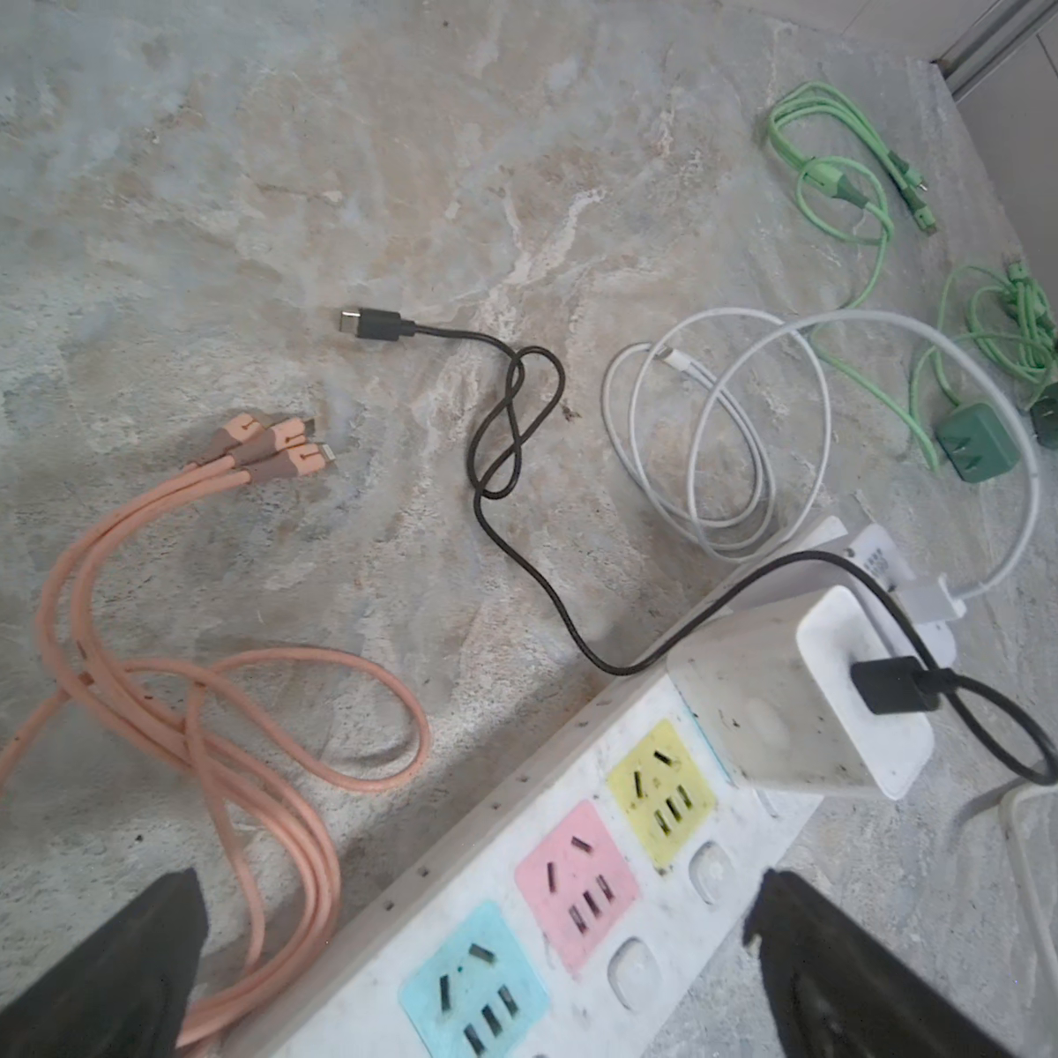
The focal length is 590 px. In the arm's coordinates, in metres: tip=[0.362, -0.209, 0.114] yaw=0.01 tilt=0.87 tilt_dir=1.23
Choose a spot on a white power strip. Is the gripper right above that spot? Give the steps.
White power strip: at (546, 935)
Where the gripper would land: (344, 844)
Gap right in the picture ≈ 0.055 m
Gap up in the picture ≈ -0.024 m
Picture right, in the arm's axes = (cos(yaw), sin(yaw)) = (cos(0.01), sin(0.01)) = (1.000, 0.010)
Picture up, in the arm's axes = (-sin(yaw), cos(yaw)) = (-0.010, 1.000)
Move = gap right × picture right + gap up × picture up = 0.055 × (1.000, 0.010) + (-0.024) × (-0.010, 1.000) = (0.055, -0.023) m
Target = tip + move = (0.362, -0.209) + (0.055, -0.023) = (0.417, -0.232) m
Length of the move = √(0.055² + (-0.023)²) = 0.060 m
Lined up (within 0.02 m)? 0.060 ≥ 0.02, so no
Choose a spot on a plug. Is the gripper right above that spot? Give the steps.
Plug: at (381, 324)
Where the gripper would land: (344, 844)
Gap right in the picture ≈ -0.001 m
Gap up in the picture ≈ 0.176 m
Picture right, in the arm's axes = (cos(yaw), sin(yaw)) = (cos(0.01), sin(0.01)) = (1.000, 0.010)
Picture up, in the arm's axes = (-sin(yaw), cos(yaw)) = (-0.010, 1.000)
Move = gap right × picture right + gap up × picture up = -0.001 × (1.000, 0.010) + 0.176 × (-0.010, 1.000) = (-0.003, 0.176) m
Target = tip + move = (0.362, -0.209) + (-0.003, 0.176) = (0.359, -0.033) m
Length of the move = √((-0.003)² + 0.176²) = 0.176 m
Lined up (within 0.02 m)? 0.176 ≥ 0.02, so no
